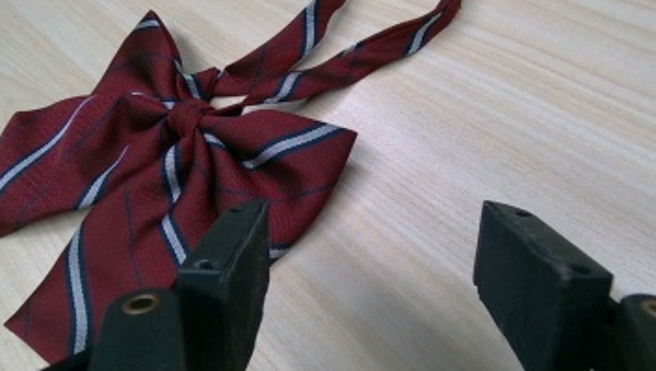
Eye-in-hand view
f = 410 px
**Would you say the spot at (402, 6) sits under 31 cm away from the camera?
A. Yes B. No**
A

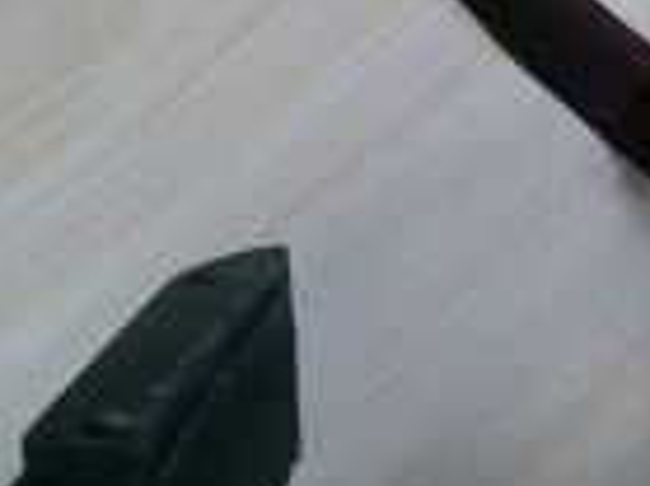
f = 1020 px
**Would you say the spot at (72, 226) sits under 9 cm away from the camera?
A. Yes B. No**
B

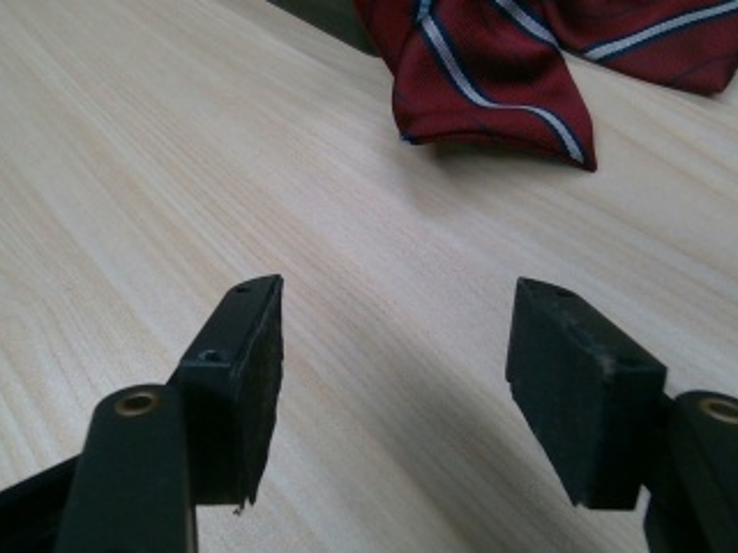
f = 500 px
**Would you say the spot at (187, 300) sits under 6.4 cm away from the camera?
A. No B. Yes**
A

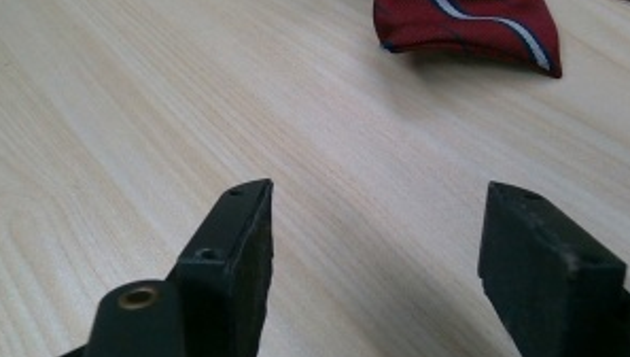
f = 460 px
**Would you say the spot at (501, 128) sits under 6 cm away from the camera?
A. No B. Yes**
A

